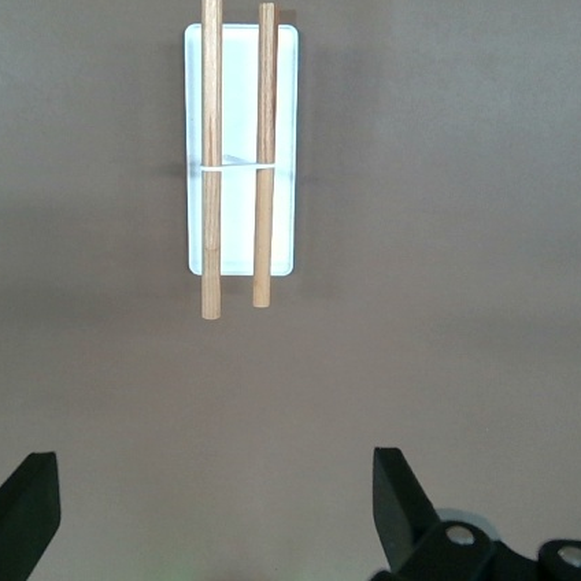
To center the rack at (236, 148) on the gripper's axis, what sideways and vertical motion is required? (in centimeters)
To center the rack at (236, 148) on the tool axis, the gripper moves 0.6 cm left and 13.7 cm up.
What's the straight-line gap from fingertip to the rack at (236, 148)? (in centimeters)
Distance from the claw tips to the rack at (236, 148) is estimated at 38.7 cm.
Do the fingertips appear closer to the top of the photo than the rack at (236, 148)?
No.
